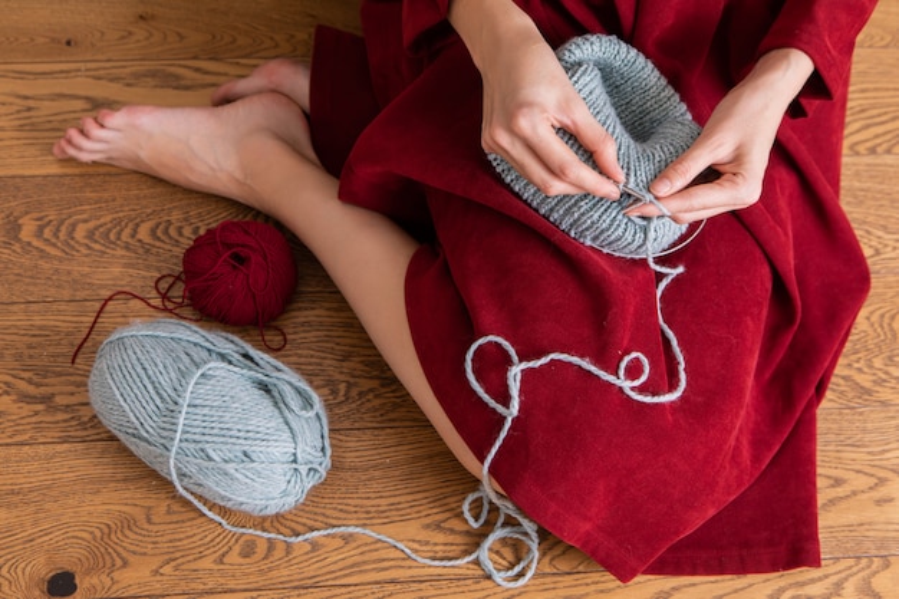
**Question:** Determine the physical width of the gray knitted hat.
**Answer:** 0.5 feet.

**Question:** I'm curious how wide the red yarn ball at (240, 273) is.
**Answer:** 0.3 feet.

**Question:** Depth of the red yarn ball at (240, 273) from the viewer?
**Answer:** 4.4 feet.

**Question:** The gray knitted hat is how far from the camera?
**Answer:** 4.1 feet.

